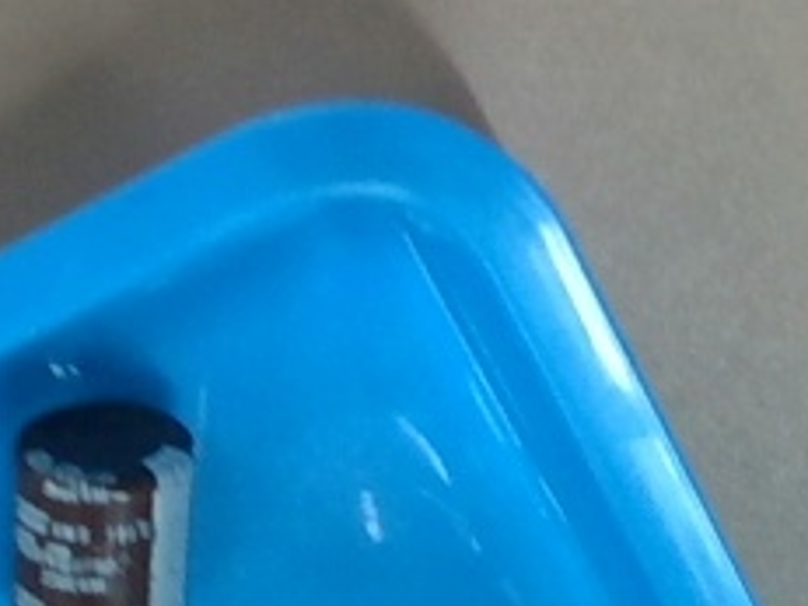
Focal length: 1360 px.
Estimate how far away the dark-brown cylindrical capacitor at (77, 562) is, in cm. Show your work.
True size ≈ 2.6 cm
Edge pixels: (18, 560), (182, 567)
Apparent size = √((182 − 18)² + (567 − 560)²) = 164 px
Distance from the camera = focal length × true size ÷ apparent size = 1360 × 2.6 ÷ 164 = 21.6 cm
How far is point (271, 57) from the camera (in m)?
0.219
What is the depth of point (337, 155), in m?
0.190
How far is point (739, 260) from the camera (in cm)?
23.2
